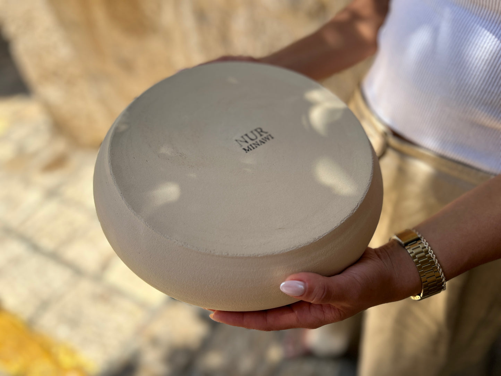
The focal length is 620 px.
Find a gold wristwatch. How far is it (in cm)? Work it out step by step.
Location: (423, 263)
Opposite edges: (407, 229), (437, 293)
Span in the image = √((437 - 407)² + (293 - 229)²) = 71 px
Physical span ≈ 5.8 cm
Depth = focal length × physical span / span in the image = 620 × 5.8 / 71 = 50.6 cm
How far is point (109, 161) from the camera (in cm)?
47.7
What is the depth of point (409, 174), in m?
0.638
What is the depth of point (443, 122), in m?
0.591
